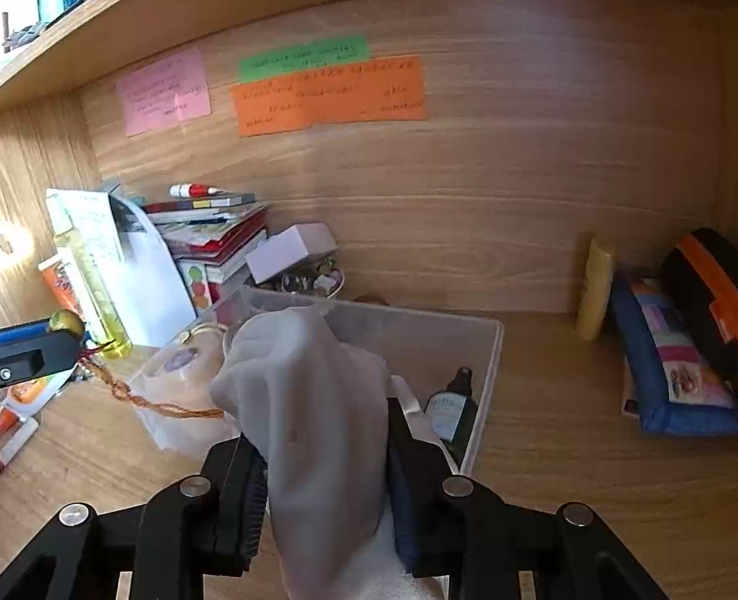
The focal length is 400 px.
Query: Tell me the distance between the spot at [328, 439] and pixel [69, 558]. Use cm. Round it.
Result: 6
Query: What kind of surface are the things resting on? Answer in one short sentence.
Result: They are resting on a wooden desk or shelf surface.
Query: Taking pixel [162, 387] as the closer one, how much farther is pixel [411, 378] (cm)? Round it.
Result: 11
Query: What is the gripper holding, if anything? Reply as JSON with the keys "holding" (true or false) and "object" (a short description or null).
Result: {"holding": true, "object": "white cloth"}
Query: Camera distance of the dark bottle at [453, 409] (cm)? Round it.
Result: 27
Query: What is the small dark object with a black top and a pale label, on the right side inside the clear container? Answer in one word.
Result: Bottle
